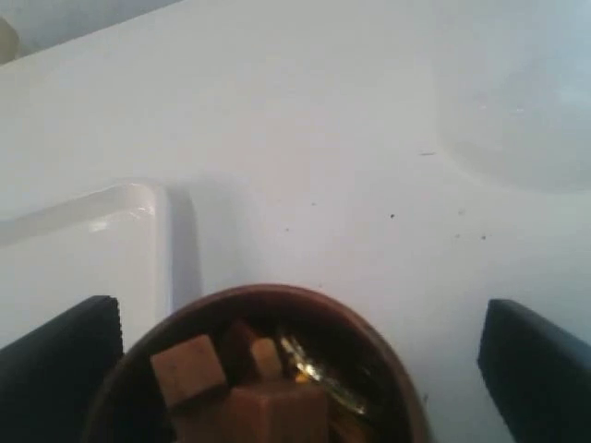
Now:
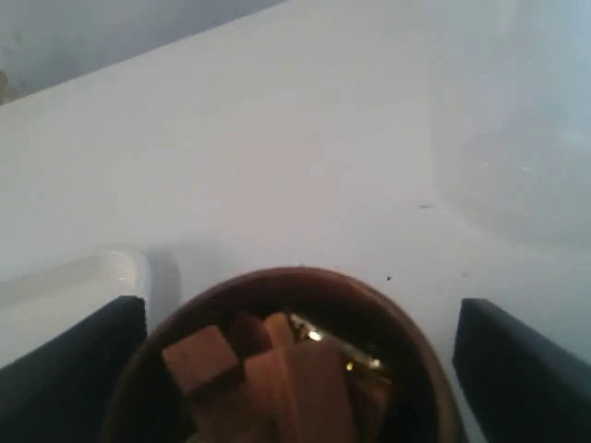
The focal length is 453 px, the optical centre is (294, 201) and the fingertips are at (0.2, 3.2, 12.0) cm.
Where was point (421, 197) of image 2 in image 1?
[423, 145]
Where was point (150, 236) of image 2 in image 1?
[167, 174]
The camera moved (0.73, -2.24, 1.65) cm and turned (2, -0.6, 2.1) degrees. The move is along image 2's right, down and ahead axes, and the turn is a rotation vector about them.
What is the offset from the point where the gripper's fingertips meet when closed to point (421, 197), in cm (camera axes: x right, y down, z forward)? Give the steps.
In image 1: (423, 145)
Lens distortion: small
With the camera's turn undone = (423, 145) rotated by (-2, 0.6, -2.1) degrees = (426, 156)
Parallax in y = 156 − 197 = -41 px
Pixels from centre = 156 − 201 = -45 px
Depth = (focal length × move down − pixels from centre × move ahead) / parallax = (453 × (-2.24) − (-45) × 1.65) / (-41) = (-1014.72 − (-74.25)) / (-41) = -940.47 / (-41) = 22.9 cm
Right of the camera = (x − centre x) × depth / focal length = (421 − 294) × 22.9 / 453 = 6.4 cm
Down from the camera = (y − centre y) × depth / focal length = (197 − 201) × 22.9 / 453 = -0.2 cm
Offset = (right, down, depth) − fingertips = (6.4, -0.2, 22.9) − (0.2, 3.2, 12.0) = (6.2, -3.4, 10.9) cm
Between the fingers? no
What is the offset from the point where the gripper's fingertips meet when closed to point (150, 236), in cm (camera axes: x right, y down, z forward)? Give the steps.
In image 1: (167, 174)
Lens distortion: small
With the camera's turn undone = (167, 174) rotated by (-2, 0.6, -2.1) degrees = (172, 194)
Parallax in y = 194 − 236 = -42 px
Pixels from centre = 194 − 201 = -7 px
Depth = (focal length × move down − pixels from centre × move ahead) / parallax = (453 × (-2.24) − (-7) × 1.65) / (-42) = (-1014.72 − (-11.55)) / (-42) = -1003.17 / (-42) = 23.9 cm
Right of the camera = (x − centre x) × depth / focal length = (150 − 294) × 23.9 / 453 = -7.6 cm
Down from the camera = (y − centre y) × depth / focal length = (236 − 201) × 23.9 / 453 = 1.8 cm
Offset = (right, down, depth) − fingertips = (-7.6, 1.8, 23.9) − (0.2, 3.2, 12.0) = (-7.8, -1.4, 11.9) cm
Between the fingers? no
